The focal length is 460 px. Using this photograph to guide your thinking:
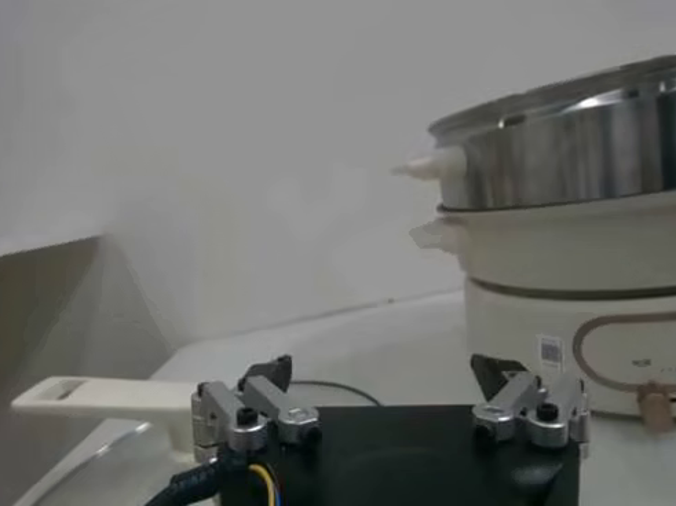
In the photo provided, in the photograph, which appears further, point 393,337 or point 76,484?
point 393,337

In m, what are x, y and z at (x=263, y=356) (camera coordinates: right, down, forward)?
(-0.097, 0.136, 0.596)

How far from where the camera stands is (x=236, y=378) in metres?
0.540

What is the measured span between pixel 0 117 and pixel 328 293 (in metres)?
0.555

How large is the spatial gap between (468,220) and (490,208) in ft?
0.083

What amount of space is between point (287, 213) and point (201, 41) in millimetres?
271

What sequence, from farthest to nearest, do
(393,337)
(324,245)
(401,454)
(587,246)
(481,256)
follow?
(324,245)
(393,337)
(481,256)
(587,246)
(401,454)

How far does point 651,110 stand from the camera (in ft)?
0.766

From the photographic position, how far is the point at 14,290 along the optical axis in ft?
2.429

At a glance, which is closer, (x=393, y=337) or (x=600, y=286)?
(x=600, y=286)

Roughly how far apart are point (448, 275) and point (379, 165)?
0.646 feet

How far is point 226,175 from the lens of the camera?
68.8cm

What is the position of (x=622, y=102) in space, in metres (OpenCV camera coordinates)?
(0.154, -0.081, 0.240)

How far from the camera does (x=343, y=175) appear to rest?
676 millimetres

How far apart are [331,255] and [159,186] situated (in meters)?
0.280

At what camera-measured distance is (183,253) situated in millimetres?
714

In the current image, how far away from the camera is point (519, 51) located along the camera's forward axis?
2.071 feet

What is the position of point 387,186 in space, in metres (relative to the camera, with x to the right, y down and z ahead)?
(0.074, -0.099, 0.675)

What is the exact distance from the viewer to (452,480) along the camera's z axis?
0.435ft

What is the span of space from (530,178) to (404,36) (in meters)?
0.442

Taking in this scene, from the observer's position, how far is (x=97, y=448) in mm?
432

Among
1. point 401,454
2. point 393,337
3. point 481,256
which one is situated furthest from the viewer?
point 393,337
